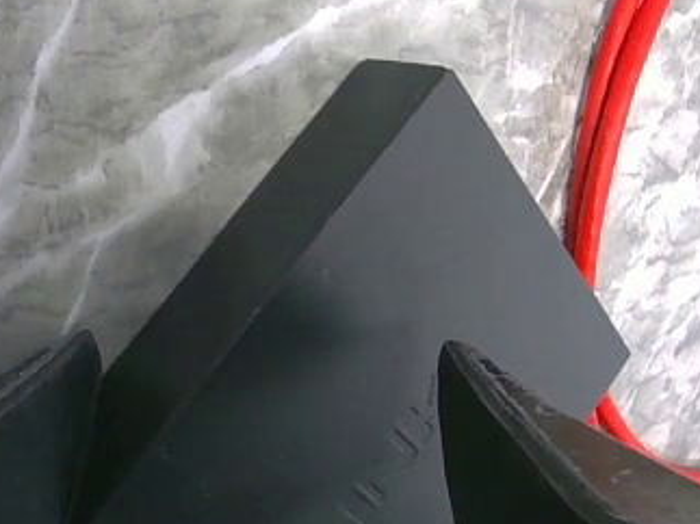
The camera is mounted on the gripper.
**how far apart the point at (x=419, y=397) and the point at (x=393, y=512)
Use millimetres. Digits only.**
24

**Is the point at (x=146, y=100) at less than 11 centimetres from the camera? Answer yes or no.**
No

